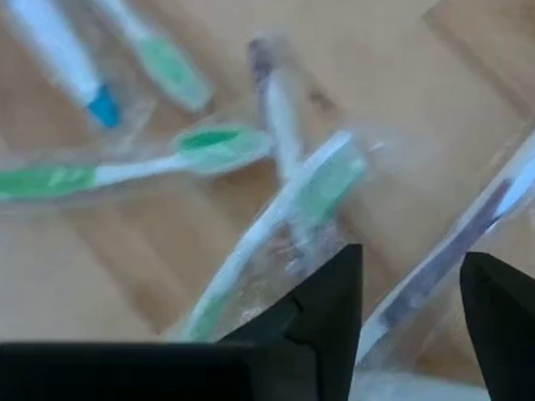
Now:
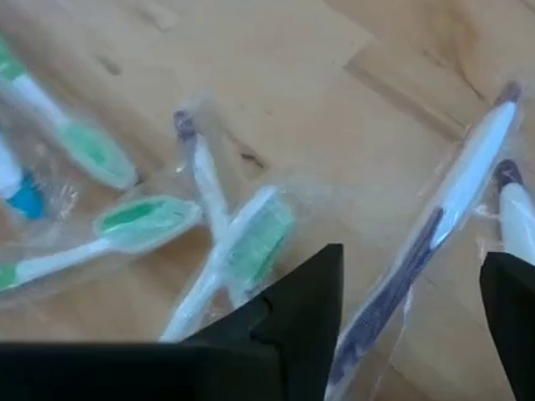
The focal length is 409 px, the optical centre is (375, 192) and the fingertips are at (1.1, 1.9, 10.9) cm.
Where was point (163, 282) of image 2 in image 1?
[229, 205]
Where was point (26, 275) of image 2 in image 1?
[105, 179]
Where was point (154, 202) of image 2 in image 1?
[231, 131]
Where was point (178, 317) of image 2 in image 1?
[247, 242]
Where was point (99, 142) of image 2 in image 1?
[177, 62]
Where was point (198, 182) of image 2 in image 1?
[270, 115]
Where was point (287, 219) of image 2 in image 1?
[357, 167]
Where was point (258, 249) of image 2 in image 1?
[328, 191]
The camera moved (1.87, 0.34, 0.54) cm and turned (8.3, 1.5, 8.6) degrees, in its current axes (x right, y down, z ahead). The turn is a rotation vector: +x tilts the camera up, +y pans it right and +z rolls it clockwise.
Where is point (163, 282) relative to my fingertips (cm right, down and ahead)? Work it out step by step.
In image 1: (229, 205)
Lens distortion: small
Without the rotation = (229, 205) rotated by (-8.3, -1.5, -8.6) degrees = (222, 289)
Shift in x = 222 - 163 = 59 px
Pixels from centre = 222 - 375 = -153 px
Depth = (focal length * move right - pixels from centre * move ahead) / shift = (409 * 1.87 - (-153) * 0.54) / 59 = (764.83 - (-82.62)) / 59 = 847.45 / 59 = 14.4 cm
Right of the camera = (x - centre x) * depth / focal length = (163 - 375) * 14.4 / 409 = -7.5 cm
Down from the camera = (y - centre y) * depth / focal length = (282 - 192) * 14.4 / 409 = 3.2 cm
From the fingertips = (right, down, depth) - fingertips = (-7.5, 3.2, 14.4) - (1.1, 1.9, 10.9) = (-8.6, 1.3, 3.5) cm
Is that point where the fingertips would close? no
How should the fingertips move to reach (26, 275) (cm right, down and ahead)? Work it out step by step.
In image 1: (105, 179)
Lens distortion: small
Without the rotation = (105, 179) rotated by (-8.3, -1.5, -8.6) degrees = (91, 281)
Shift in x = 91 - 26 = 65 px
Pixels from centre = 91 - 375 = -284 px
Depth = (focal length * move right - pixels from centre * move ahead) / shift = (409 * 1.87 - (-284) * 0.54) / 65 = (764.83 - (-153.36)) / 65 = 918.19 / 65 = 14.1 cm
Right of the camera = (x - centre x) * depth / focal length = (26 - 375) * 14.1 / 409 = -12.0 cm
Down from the camera = (y - centre y) * depth / focal length = (275 - 192) * 14.1 / 409 = 2.9 cm
From the fingertips = (right, down, depth) - fingertips = (-12.0, 2.9, 14.1) - (1.1, 1.9, 10.9) = (-13.1, 1.0, 3.2) cm
Is that point where the fingertips would close? no
